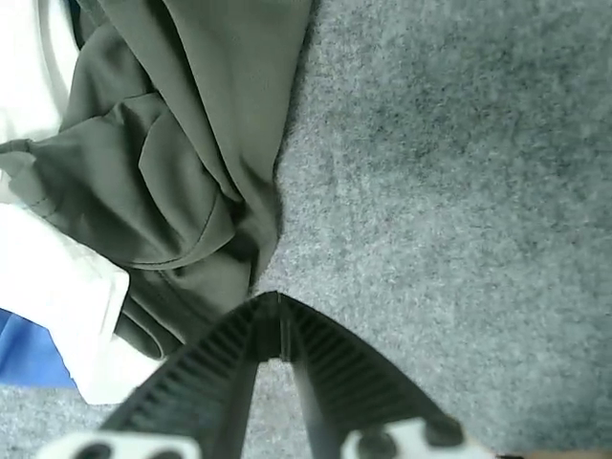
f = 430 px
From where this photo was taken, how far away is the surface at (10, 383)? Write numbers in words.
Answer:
nine inches
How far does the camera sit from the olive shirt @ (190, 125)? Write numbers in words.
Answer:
seven inches
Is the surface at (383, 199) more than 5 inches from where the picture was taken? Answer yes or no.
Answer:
yes
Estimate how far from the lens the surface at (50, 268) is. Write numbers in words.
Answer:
seven inches
